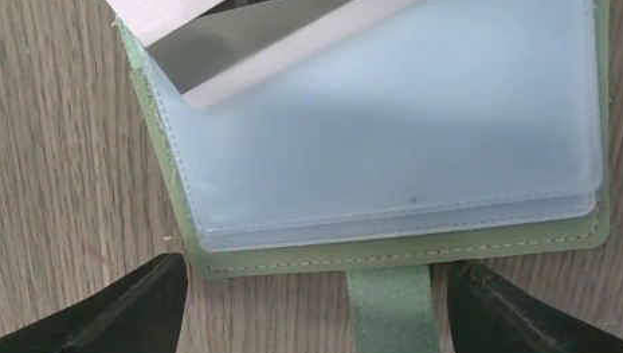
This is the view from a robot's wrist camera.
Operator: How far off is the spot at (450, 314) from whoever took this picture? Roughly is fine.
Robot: Approx. 6 in.
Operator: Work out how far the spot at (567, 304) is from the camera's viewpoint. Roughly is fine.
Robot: Approx. 6 in.
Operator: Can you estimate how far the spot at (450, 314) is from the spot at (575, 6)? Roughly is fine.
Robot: Approx. 3 in.
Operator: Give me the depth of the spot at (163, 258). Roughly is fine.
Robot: Approx. 6 in.
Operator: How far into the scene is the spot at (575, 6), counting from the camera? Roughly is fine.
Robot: Approx. 4 in.
